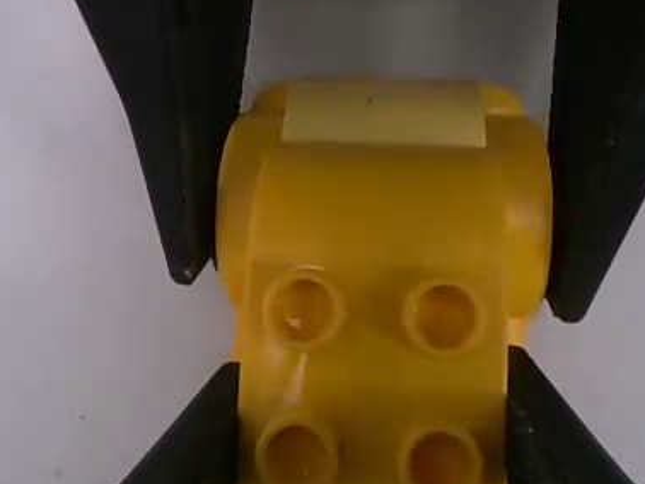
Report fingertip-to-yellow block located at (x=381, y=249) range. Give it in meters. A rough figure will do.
0.03 meters
